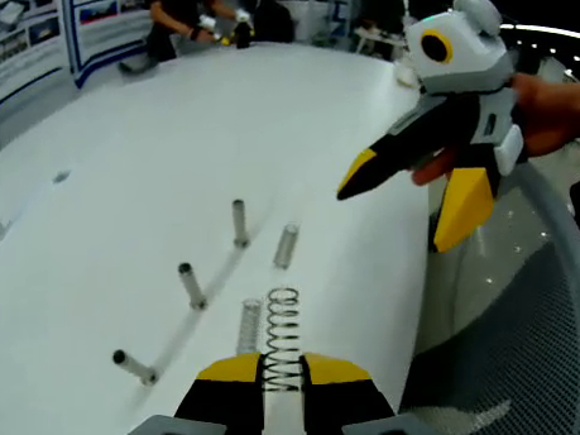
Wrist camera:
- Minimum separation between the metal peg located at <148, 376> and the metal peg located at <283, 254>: 0.155 meters
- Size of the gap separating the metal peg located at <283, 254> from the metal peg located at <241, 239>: 0.031 meters
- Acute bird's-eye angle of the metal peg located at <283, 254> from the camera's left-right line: 75 degrees
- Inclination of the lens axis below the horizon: 44 degrees
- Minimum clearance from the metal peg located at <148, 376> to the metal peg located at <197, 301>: 0.069 meters
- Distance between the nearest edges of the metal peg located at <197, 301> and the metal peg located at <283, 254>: 0.079 meters
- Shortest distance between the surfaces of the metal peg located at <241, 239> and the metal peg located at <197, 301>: 0.071 meters
